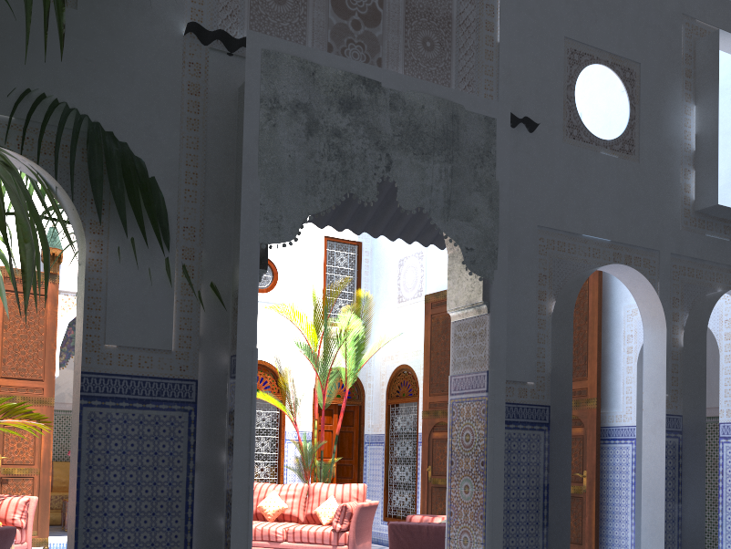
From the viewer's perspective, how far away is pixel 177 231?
125 inches

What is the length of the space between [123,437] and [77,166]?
3.32 ft

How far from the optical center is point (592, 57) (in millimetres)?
4515

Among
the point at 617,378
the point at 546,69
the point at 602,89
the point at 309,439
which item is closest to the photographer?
the point at 546,69

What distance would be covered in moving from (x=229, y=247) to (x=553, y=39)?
2.13 m

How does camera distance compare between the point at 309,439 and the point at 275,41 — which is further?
the point at 309,439

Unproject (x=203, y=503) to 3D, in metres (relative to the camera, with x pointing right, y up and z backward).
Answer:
(-0.63, -0.89, -3.01)

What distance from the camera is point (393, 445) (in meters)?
8.40

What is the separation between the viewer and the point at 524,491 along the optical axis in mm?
3796

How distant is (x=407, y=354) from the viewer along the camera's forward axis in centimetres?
825

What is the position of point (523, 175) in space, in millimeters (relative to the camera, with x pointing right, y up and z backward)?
(771, 468, -4125)

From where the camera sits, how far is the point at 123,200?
117 inches

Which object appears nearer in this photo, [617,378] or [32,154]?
[32,154]

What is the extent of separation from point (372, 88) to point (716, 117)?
232 cm

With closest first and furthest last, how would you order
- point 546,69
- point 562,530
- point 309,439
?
point 562,530 → point 546,69 → point 309,439

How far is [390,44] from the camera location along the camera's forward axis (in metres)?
3.86

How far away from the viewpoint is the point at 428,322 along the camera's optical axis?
7802 mm

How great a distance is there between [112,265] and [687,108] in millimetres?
3419

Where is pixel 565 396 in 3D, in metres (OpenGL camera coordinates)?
(0.97, -0.59, -3.89)

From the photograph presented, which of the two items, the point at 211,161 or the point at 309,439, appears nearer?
the point at 211,161

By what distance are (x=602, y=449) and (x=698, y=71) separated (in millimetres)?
2549

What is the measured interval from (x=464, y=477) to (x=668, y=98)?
254 centimetres

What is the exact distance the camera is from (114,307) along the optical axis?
2.98 meters
